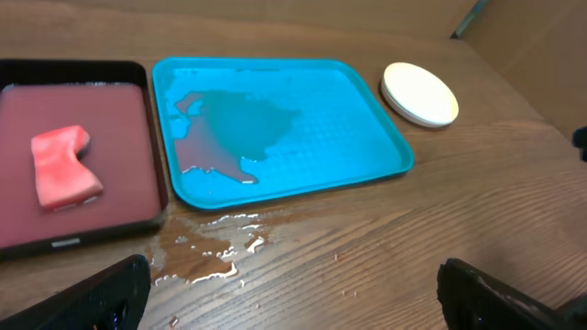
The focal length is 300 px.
Which is nearer in depth, the spot at column 441, row 289 or the spot at column 409, row 166?
a. the spot at column 441, row 289 b. the spot at column 409, row 166
Answer: a.
Range to the spot at column 350, row 79?
a. 0.648 m b. 1.361 m
Answer: a.
Which is farther from the spot the photo was taken from, the spot at column 368, row 288 or the spot at column 164, row 20?
a. the spot at column 164, row 20 b. the spot at column 368, row 288
Answer: a.
Depth-wise, which is further back, the spot at column 118, row 162 or the tray at column 321, row 137?
a. the tray at column 321, row 137 b. the spot at column 118, row 162
Answer: a.
What depth does the camera see the spot at column 60, row 16 at?
a. 1.112 m b. 0.513 m
Answer: b.
need distance the spot at column 368, row 288 to the tray at column 321, row 137
a. 0.139 m b. 0.251 m
Answer: b.
